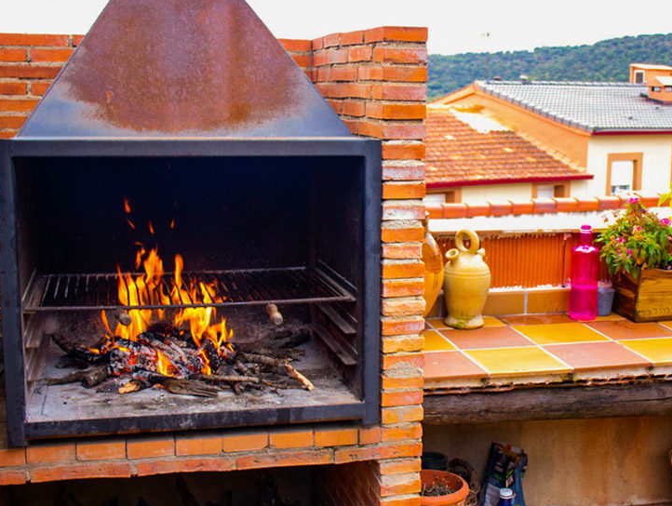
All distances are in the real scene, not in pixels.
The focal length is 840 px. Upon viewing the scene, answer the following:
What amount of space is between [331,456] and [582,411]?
124cm

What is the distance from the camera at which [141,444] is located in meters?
2.86

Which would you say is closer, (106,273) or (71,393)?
(71,393)

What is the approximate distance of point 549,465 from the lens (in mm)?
4138

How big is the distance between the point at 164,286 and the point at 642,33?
3145cm

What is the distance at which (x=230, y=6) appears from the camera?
307 cm

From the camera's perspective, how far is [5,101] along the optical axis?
332 cm

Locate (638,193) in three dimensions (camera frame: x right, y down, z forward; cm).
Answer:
(200, -39, 547)

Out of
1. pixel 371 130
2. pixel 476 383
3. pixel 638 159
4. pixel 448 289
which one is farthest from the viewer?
pixel 638 159

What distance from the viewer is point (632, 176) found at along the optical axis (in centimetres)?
1965

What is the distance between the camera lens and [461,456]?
4.07 meters

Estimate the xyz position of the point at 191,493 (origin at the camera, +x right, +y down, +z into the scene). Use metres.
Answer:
(-0.63, 1.05, 3.65)

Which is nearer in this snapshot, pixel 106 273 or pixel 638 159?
pixel 106 273

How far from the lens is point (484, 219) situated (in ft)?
15.4

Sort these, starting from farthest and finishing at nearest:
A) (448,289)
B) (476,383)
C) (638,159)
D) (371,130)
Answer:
(638,159), (448,289), (476,383), (371,130)

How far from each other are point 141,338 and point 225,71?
1156 mm

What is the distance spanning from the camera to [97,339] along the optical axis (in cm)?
366

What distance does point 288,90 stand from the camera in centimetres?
303

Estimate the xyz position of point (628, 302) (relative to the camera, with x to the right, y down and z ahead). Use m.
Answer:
(1.52, 0.26, 4.29)

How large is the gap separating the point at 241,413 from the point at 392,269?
0.72 metres

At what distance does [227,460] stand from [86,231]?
1.23 metres

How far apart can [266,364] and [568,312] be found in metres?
1.92
